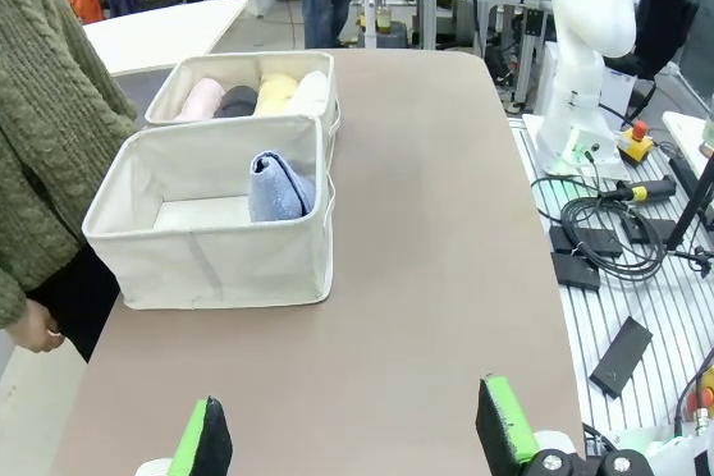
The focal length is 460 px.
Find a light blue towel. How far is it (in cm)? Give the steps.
Location: (280, 195)
Opposite edges: (281, 158), (281, 219)
Span in pixels = 219 - 158 = 61 px
Actual span: about 6.6 cm
Depth = focal length * actual span / span in pixels = 460 * 6.6 / 61 = 49.8 cm
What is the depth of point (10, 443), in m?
1.391
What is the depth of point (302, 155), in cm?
66.2
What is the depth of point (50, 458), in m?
1.350
